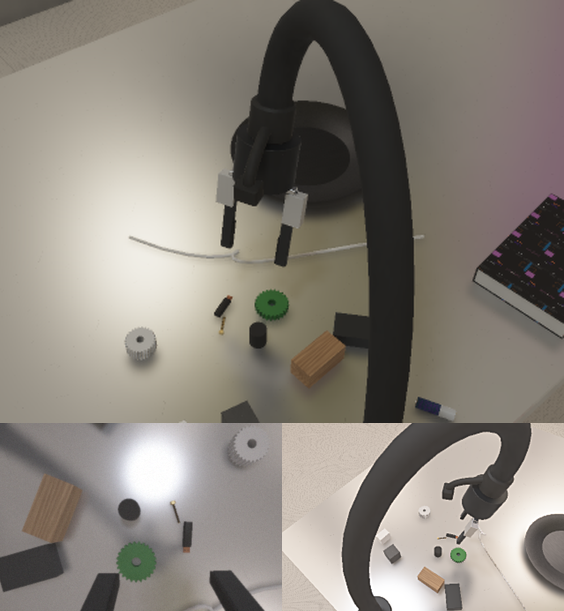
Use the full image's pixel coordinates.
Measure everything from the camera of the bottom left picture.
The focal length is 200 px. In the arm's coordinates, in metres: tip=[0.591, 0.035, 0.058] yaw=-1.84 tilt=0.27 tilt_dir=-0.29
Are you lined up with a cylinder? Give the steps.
Cylinder: at (129, 509)
Going straight down, the gripper lands at: (157, 555)
Gap right in the image ≈ -0.029 m
Gap up in the image ≈ 0.054 m
Image right, in the arm's axes = (cos(yaw), sin(yaw)) = (cos(-1.84), sin(-1.84)) = (-0.266, -0.964)
Image up, in the arm's axes = (-sin(yaw), cos(yaw)) = (0.964, -0.266)
Move = gap right × image right + gap up × image up = -0.029 × (-0.266, -0.964) + 0.054 × (0.964, -0.266) = (0.060, 0.014) m
Goal = tip + move = (0.591, 0.035) + (0.060, 0.014) = (0.651, 0.049) m
Distance to move = √(0.060² + 0.014²) = 0.062 m
Lined up (within 0.02 m)? 0.062 ≥ 0.02, so no
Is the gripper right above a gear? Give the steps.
Gear: at (132, 569)
Going straight down, the gripper lands at: (157, 555)
Gap right in the image ≈ -0.029 m
Gap up in the image ≈ -0.014 m
Image right, in the arm's axes = (cos(yaw), sin(yaw)) = (cos(-1.84), sin(-1.84)) = (-0.266, -0.964)
Image up, in the arm's axes = (-sin(yaw), cos(yaw)) = (0.964, -0.266)
Move = gap right × image right + gap up × image up = -0.029 × (-0.266, -0.964) + (-0.014) × (0.964, -0.266) = (-0.006, 0.032) m
Goal = tip + move = (0.591, 0.035) + (-0.006, 0.032) = (0.585, 0.067) m
Distance to move = √((-0.006)² + 0.032²) = 0.033 m
Lined up (within 0.02 m)? 0.033 ≥ 0.02, so no
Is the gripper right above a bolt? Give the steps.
Bolt: at (175, 512)
Going straight down, the gripper lands at: (157, 555)
Gap right in the image ≈ 0.023 m
Gap up in the image ≈ 0.051 m
Image right, in the arm's axes = (cos(yaw), sin(yaw)) = (cos(-1.84), sin(-1.84)) = (-0.266, -0.964)
Image up, in the arm's axes = (-sin(yaw), cos(yaw)) = (0.964, -0.266)
Move = gap right × image right + gap up × image up = 0.023 × (-0.266, -0.964) + 0.051 × (0.964, -0.266) = (0.043, -0.036) m
Goal = tip + move = (0.591, 0.035) + (0.043, -0.036) = (0.634, -0.001) m
Distance to move = √(0.043² + (-0.036)²) = 0.056 m
Lined up (within 0.02 m)? 0.056 ≥ 0.02, so no
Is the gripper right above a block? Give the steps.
Block: at (52, 509)
Going straight down, the gripper lands at: (157, 555)
Gap right in the image ≈ -0.113 m
Gap up in the image ≈ 0.057 m
Image right, in the arm's axes = (cos(yaw), sin(yaw)) = (cos(-1.84), sin(-1.84)) = (-0.266, -0.964)
Image up, in the arm's axes = (-sin(yaw), cos(yaw)) = (0.964, -0.266)
Move = gap right × image right + gap up × image up = -0.113 × (-0.266, -0.964) + 0.057 × (0.964, -0.266) = (0.085, 0.094) m
Goal = tip + move = (0.591, 0.035) + (0.085, 0.094) = (0.676, 0.129) m
Distance to move = √(0.085² + 0.094²) = 0.127 m
Lined up (within 0.02 m)? 0.127 ≥ 0.02, so no
